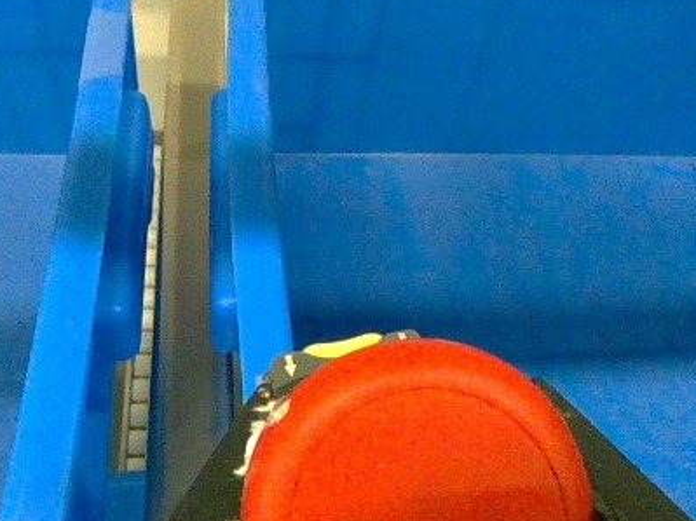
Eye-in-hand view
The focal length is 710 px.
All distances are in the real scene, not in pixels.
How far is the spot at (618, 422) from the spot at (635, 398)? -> Approx. 0.8 inches.
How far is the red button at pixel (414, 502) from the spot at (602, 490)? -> Approx. 0.8 inches.
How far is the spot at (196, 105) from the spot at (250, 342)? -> Approx. 11.5 inches.
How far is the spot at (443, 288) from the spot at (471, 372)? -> Approx. 13.6 inches.
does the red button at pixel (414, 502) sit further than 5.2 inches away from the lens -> Nope.
